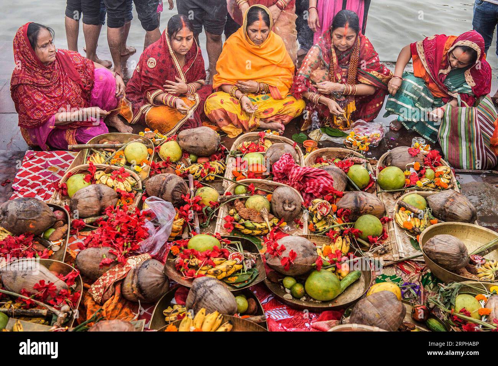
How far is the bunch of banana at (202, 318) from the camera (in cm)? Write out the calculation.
Endpoints: (179, 325), (232, 325)
Actual size ≈ 32.2 cm
Size in pixels = 232 - 179 = 53 px
Focal length ≈ 400 px
Depth = focal length · actual size / size in pixels = 400 · 32.2 / 53 = 243.0 cm
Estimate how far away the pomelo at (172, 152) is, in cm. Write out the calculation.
Endpoints: (158, 151), (182, 151)
Actual size ≈ 25.6 cm
Size in pixels = 182 - 158 = 24 px
Depth = focal length · actual size / size in pixels = 400 · 25.6 / 24 = 426.7 cm
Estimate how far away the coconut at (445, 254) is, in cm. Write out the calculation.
Endpoints: (422, 251), (468, 251)
Actual size ≈ 34.1 cm
Size in pixels = 468 - 422 = 46 px
Depth = focal length · actual size / size in pixels = 400 · 34.1 / 46 = 296.5 cm
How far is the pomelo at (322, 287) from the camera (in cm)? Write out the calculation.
Endpoints: (304, 285), (340, 285)
Actual size ≈ 26.5 cm
Size in pixels = 340 - 304 = 36 px
Depth = focal length · actual size / size in pixels = 400 · 26.5 / 36 = 294.4 cm
